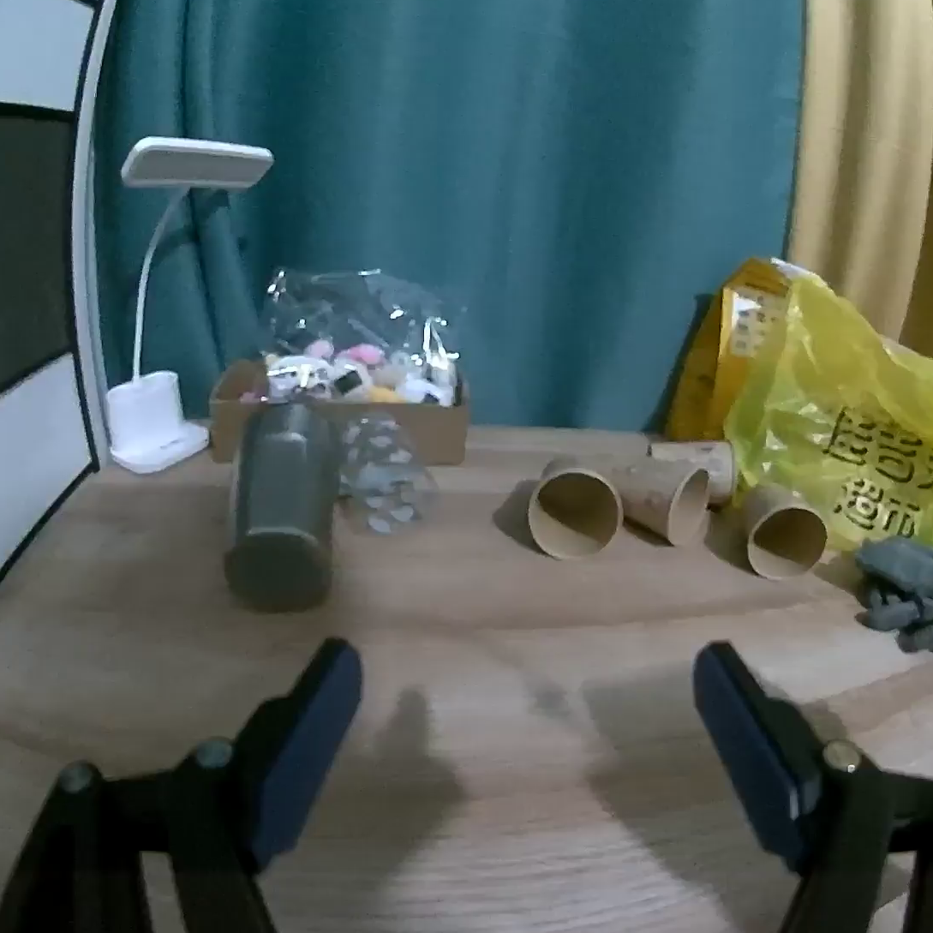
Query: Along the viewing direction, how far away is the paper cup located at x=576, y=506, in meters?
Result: 0.434
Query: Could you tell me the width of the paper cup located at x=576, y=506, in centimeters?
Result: 7.9
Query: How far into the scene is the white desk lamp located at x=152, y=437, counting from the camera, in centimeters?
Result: 43.6
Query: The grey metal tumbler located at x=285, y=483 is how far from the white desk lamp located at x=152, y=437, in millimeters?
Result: 270
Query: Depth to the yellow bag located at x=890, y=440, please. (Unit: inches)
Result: 17.5
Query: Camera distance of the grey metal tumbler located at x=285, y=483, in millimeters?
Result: 305
